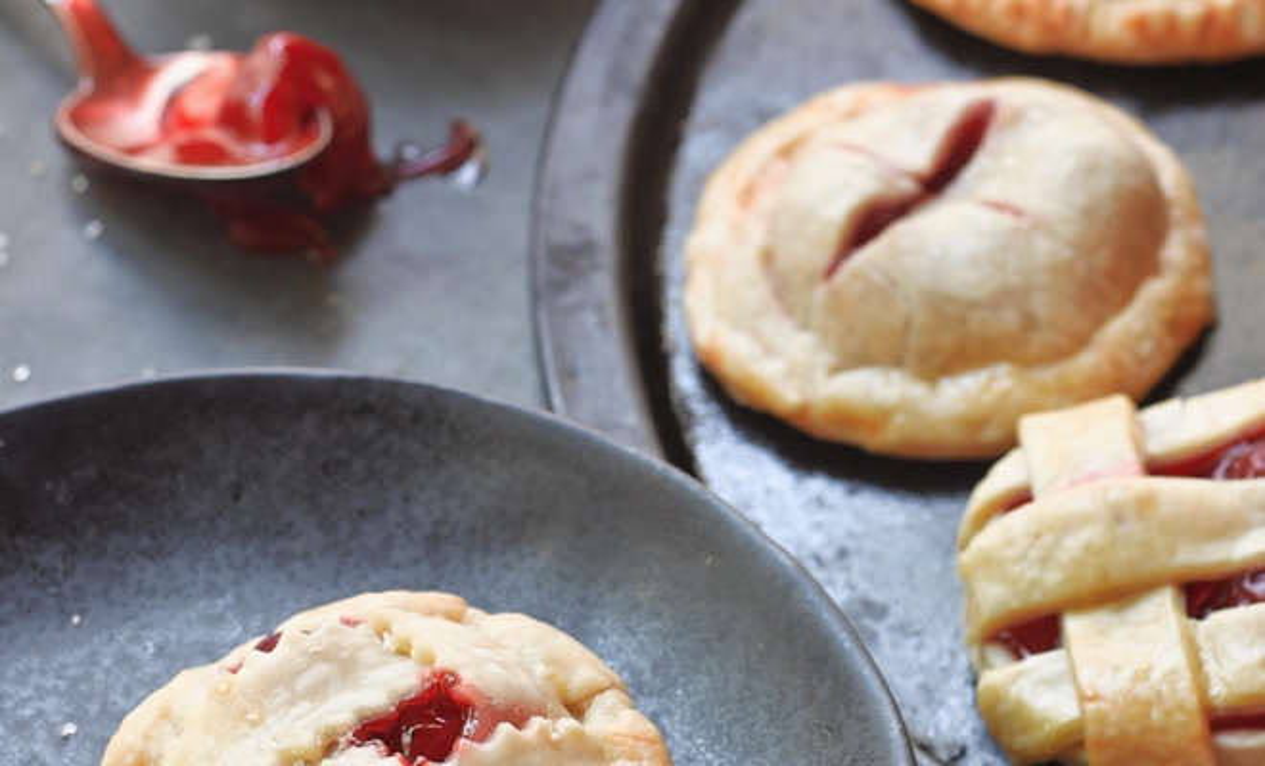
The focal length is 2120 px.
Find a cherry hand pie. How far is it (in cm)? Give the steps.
Pixel: (945, 263)
Edges: (685, 290), (1206, 240)
Size in the image = √((1206 − 685)² + (290 − 240)²) = 523 px
True size ≈ 8.8 cm
Depth = focal length × true size / size in the image = 2120 × 8.8 / 523 = 35.7 cm
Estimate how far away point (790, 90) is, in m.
0.41
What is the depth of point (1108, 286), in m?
0.35
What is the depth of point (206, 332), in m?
0.39
